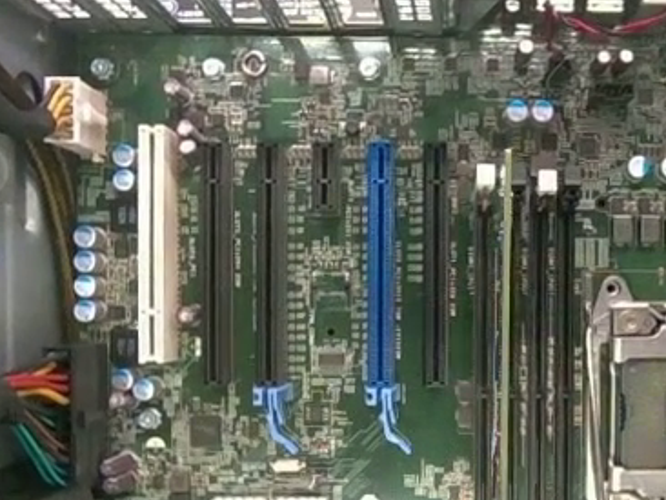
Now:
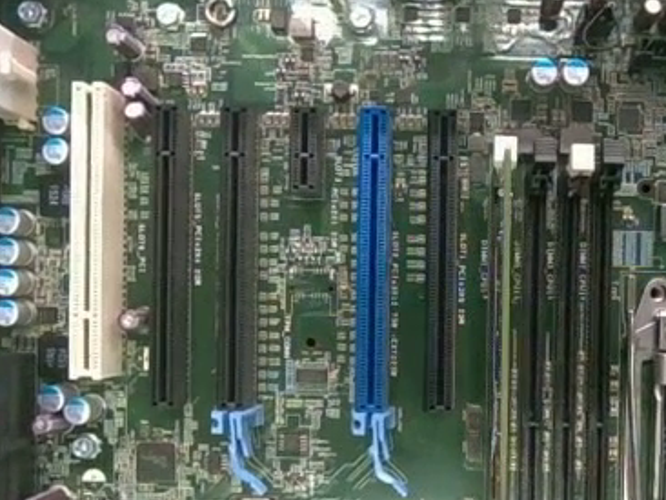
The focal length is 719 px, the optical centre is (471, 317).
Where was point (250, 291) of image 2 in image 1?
[281, 291]
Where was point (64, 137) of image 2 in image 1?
[131, 169]
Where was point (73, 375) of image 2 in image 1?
[142, 360]
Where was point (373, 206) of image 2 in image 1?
[380, 221]
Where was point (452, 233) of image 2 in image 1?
[444, 242]
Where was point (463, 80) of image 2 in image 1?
[451, 118]
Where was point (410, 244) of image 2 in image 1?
[410, 251]
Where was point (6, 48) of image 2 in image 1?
[86, 100]
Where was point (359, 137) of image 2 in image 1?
[368, 165]
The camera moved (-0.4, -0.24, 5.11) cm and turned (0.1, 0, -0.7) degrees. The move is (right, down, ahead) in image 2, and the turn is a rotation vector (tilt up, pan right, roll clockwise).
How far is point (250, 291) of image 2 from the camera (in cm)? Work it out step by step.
Same point in image 1: (281, 291)
Lens distortion: small
Without the rotation = (281, 291) rotated by (-0.1, 0, 0.7) degrees = (281, 290)
Shift in x = 281 − 250 = 31 px
Pixels from centre = 281 − 471 = -190 px
Depth = (focal length × move right − pixels from centre × move ahead) ÷ shift = (719 × (-0.4) − (-190) × 5.11) ÷ 31 = (-287.6 − (-970.9)) ÷ 31 = 683.3 ÷ 31 = 22.0 cm
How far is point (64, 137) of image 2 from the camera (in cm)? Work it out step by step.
Same point in image 1: (131, 169)
Lens distortion: small
Without the rotation = (131, 169) rotated by (-0.1, 0, 0.7) degrees = (133, 166)
Shift in x = 133 − 64 = 69 px
Pixels from centre = 133 − 471 = -338 px
Depth = (focal length × move right − pixels from centre × move ahead) ÷ shift = (719 × (-0.4) − (-338) × 5.11) ÷ 69 = (-287.6 − (-1727.18)) ÷ 69 = 1439.58 ÷ 69 = 20.9 cm
